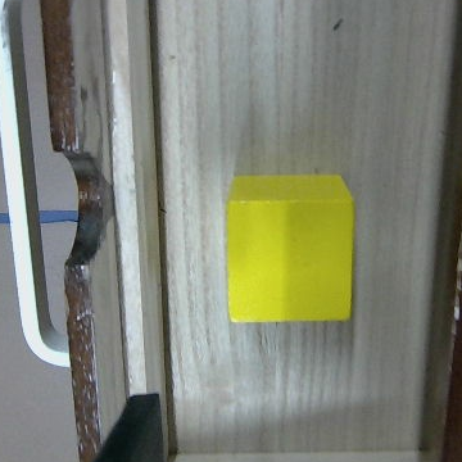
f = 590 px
Work out how far left or right the block is from the claw.
=> left: 15 mm
Would the hand remain short of the block following a 100 mm forward move along its axis?
1: No
2: Yes
=> 1
